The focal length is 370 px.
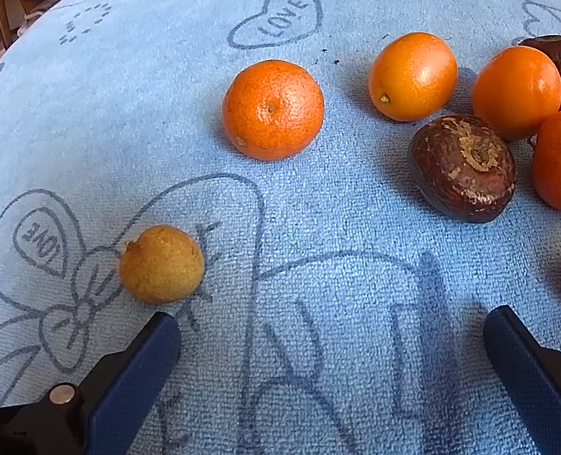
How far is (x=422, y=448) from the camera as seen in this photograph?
0.085m

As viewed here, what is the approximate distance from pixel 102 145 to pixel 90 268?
0.071 m

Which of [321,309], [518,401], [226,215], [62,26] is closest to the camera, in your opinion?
[518,401]

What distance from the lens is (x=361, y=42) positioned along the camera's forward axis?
0.187 m

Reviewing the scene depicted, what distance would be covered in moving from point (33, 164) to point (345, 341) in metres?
0.188

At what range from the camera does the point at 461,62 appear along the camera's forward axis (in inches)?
6.60

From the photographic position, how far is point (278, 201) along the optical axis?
0.139 metres

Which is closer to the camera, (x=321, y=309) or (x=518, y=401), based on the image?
(x=518, y=401)

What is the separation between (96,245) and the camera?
0.142 metres

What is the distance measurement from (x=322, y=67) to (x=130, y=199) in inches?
4.48

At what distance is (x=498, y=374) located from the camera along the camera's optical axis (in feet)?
0.289

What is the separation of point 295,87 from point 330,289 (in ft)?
0.239

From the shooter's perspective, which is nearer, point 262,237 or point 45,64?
point 262,237

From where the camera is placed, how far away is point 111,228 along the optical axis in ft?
0.477

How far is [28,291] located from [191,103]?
0.119m

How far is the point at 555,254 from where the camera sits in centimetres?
10.7

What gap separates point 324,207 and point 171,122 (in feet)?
0.301

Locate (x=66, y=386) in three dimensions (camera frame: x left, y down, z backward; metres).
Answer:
(0.052, 0.038, -0.072)

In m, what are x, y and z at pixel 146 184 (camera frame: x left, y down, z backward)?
(0.059, -0.018, -0.155)

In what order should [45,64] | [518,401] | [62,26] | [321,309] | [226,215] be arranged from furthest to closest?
[62,26] → [45,64] → [226,215] → [321,309] → [518,401]

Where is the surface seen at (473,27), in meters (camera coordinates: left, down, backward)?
(-0.117, -0.124, -0.184)

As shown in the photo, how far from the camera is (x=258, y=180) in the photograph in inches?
5.76

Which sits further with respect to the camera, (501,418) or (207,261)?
(207,261)
